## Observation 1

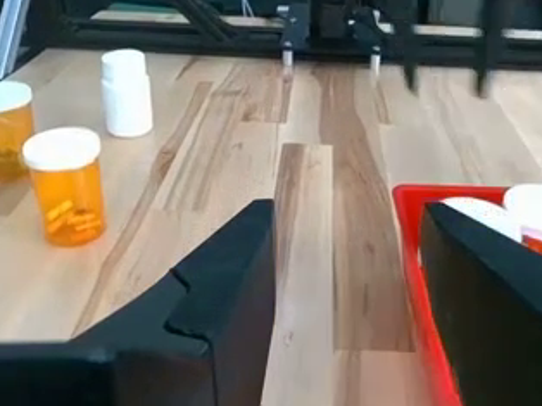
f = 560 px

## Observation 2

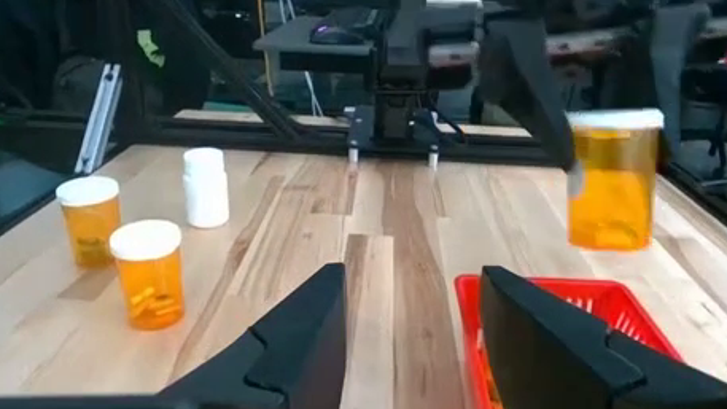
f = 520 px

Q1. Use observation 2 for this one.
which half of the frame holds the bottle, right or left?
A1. Left.

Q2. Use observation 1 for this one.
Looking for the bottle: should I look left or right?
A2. Left.

